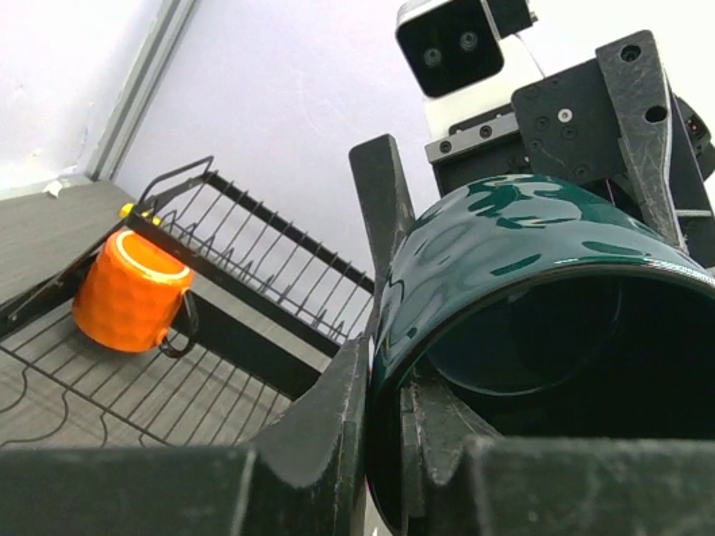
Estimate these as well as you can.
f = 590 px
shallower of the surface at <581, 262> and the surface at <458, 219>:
The surface at <581, 262>
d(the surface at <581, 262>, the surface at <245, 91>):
78.4 cm
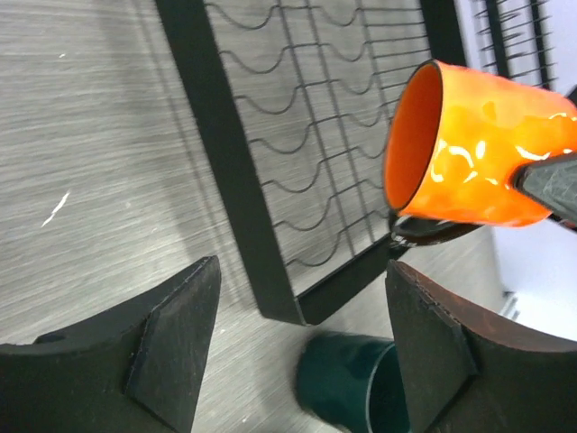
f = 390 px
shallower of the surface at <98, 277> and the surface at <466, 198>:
The surface at <466, 198>
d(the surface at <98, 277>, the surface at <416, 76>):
23.1 cm
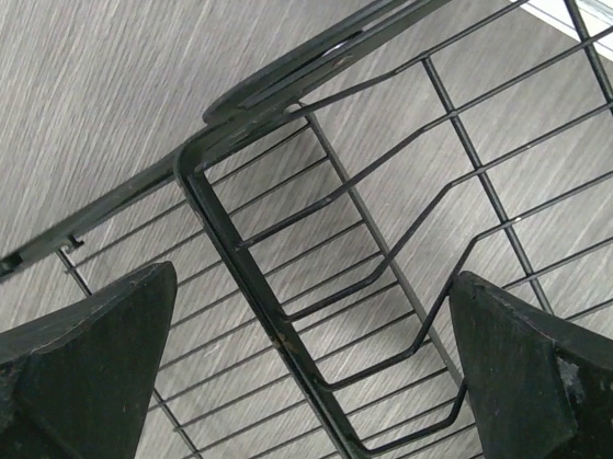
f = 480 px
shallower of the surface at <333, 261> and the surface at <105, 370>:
The surface at <105, 370>
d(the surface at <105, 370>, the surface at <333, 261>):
16.6 cm
